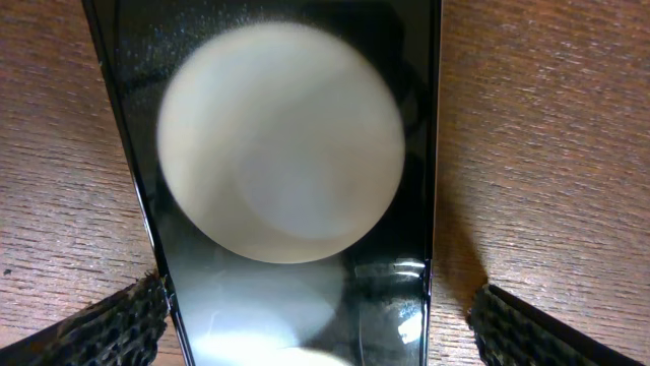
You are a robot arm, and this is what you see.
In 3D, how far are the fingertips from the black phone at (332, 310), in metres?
0.005

